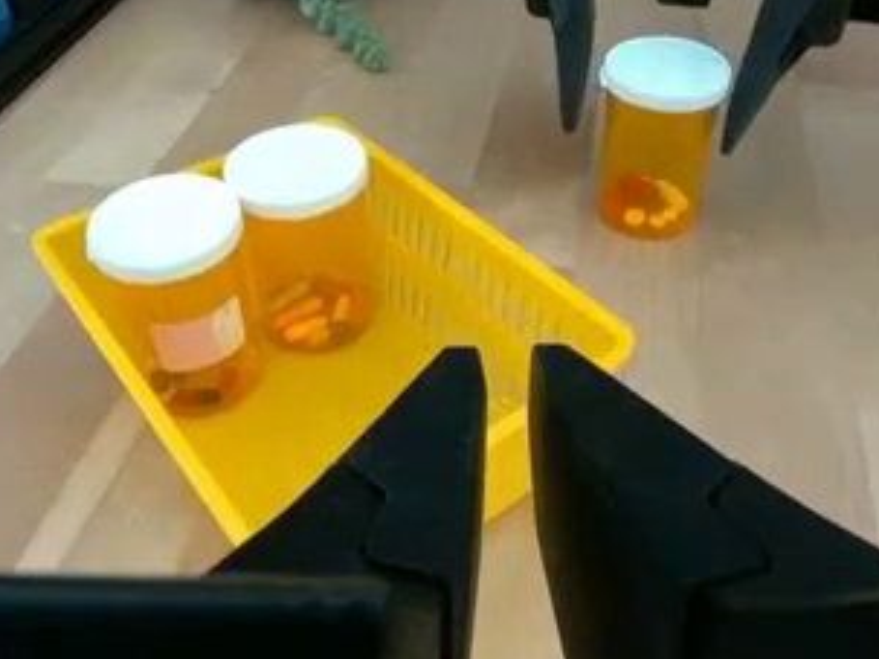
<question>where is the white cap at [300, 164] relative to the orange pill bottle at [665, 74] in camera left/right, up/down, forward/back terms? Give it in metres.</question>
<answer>0.127m left, then 0.035m down, then 0.043m back</answer>
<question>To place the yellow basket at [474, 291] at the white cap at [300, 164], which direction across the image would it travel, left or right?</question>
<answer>left</answer>
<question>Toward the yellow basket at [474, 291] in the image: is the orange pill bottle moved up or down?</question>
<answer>down</answer>
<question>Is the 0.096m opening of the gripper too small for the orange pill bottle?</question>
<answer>no</answer>
